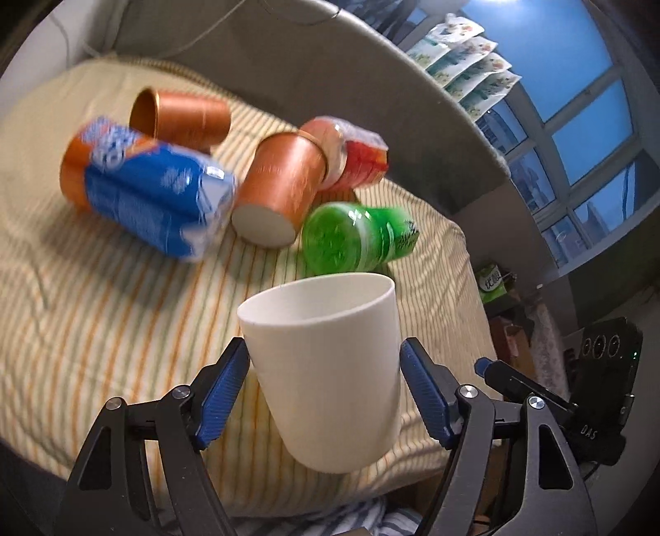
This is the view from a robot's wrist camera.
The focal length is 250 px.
Checking pixel (218, 418) against pixel (385, 283), the farther from the camera turns out to be pixel (385, 283).
Relative to the camera, pixel (295, 407) sits at a depth of 9.3 centimeters.
Looking through the camera, pixel (513, 234) is about 57.5 centimeters away.
Checking pixel (532, 337) against pixel (276, 139), the farther from the camera turns out to be pixel (532, 337).
The image puts pixel (351, 313) at a depth of 8.5 centimeters.
